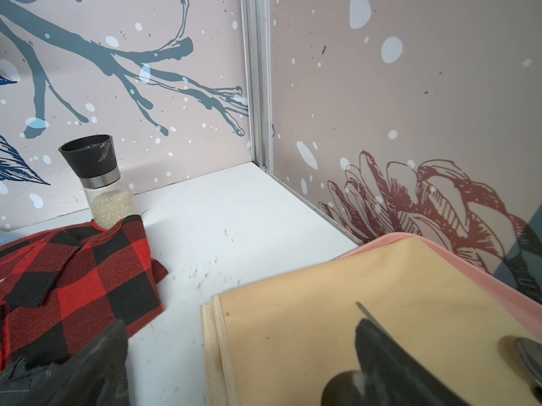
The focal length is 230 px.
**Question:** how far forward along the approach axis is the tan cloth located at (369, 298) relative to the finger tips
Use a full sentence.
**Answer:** Ignoring sideways offset, the tan cloth located at (369, 298) is ahead of the fingertips along the tool axis by 0.098 meters.

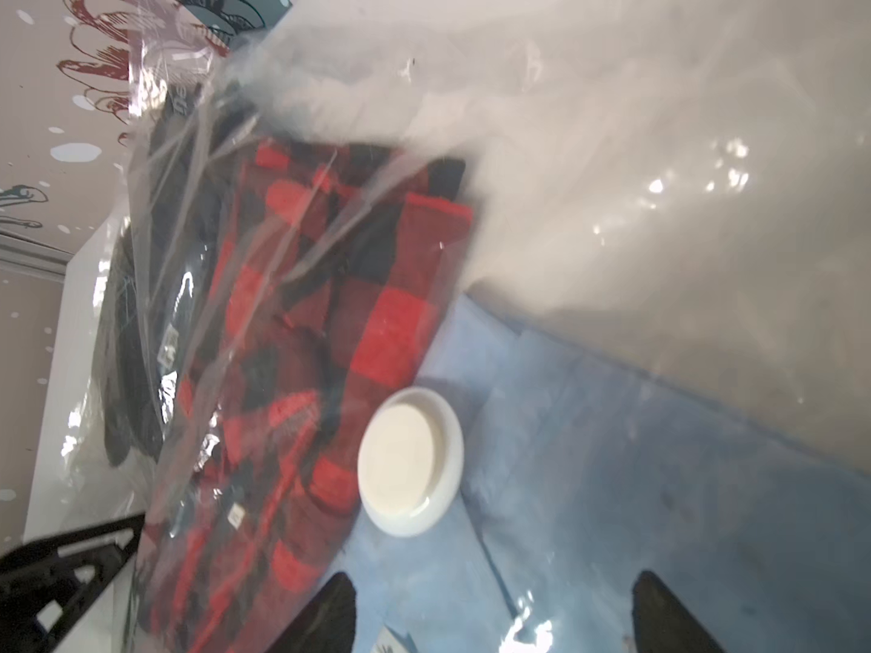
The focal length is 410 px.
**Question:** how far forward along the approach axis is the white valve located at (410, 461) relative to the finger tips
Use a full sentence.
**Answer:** Ignoring sideways offset, the white valve located at (410, 461) is ahead of the fingertips along the tool axis by 0.057 meters.

